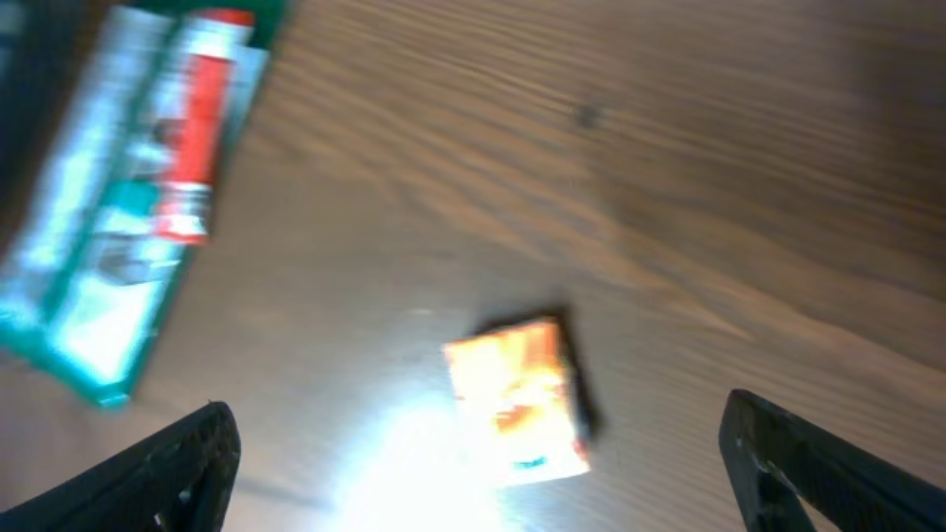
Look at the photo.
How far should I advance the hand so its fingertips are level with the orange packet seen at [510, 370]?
About 12.1 cm.
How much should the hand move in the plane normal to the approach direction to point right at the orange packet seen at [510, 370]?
Right by 2.0 cm, down by 7.4 cm.
